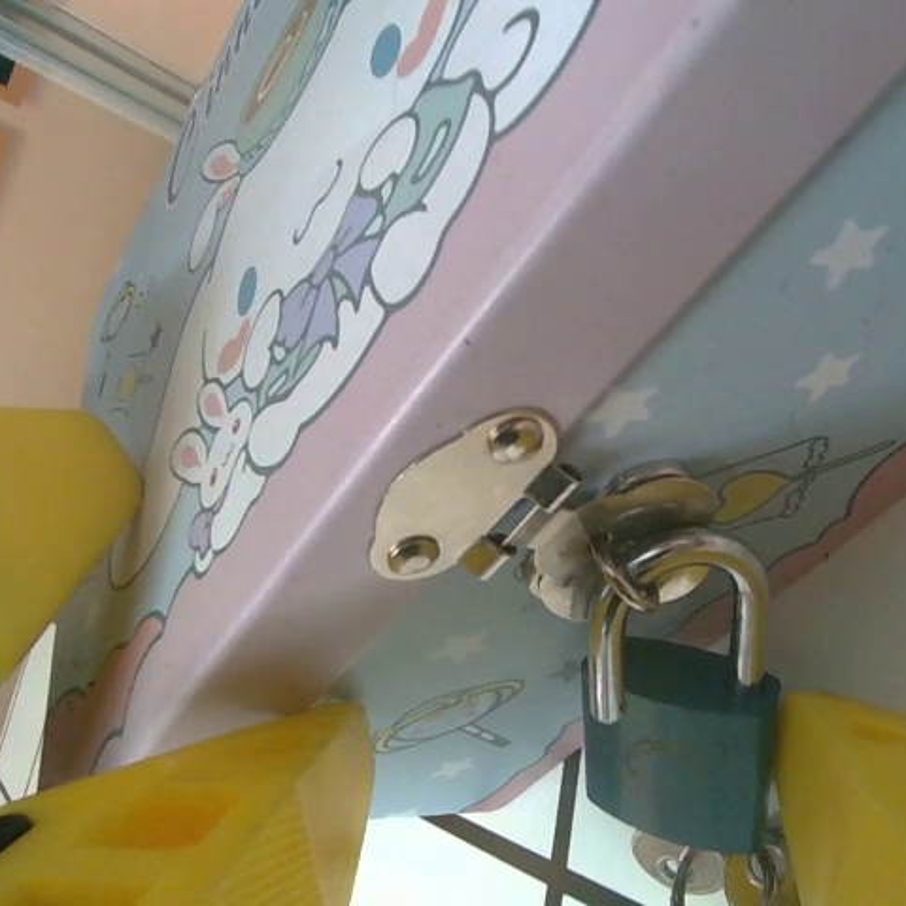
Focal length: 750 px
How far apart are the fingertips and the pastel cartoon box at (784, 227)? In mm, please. 65
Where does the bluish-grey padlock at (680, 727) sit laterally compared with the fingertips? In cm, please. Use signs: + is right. 1.2
